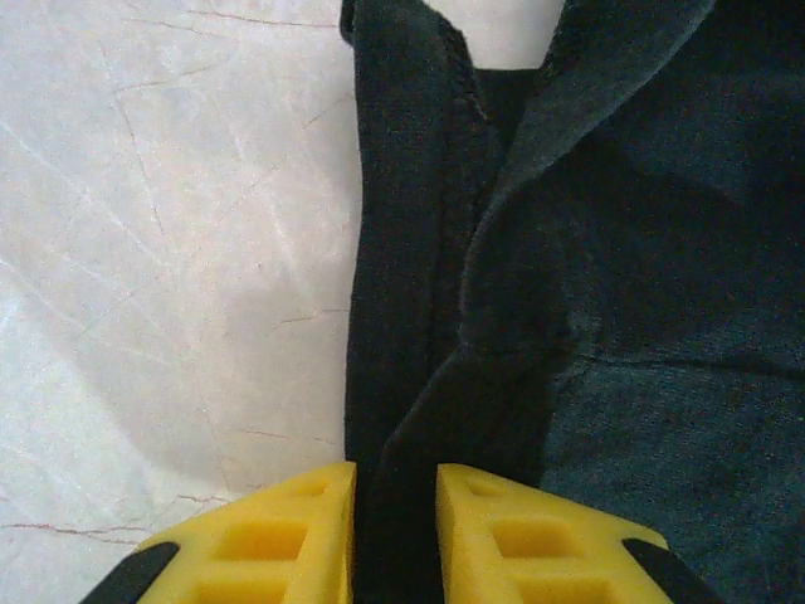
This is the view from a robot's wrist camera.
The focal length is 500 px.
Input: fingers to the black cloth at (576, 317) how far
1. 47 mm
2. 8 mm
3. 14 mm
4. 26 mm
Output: 1. 47 mm
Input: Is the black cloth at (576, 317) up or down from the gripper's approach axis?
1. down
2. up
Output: 2. up
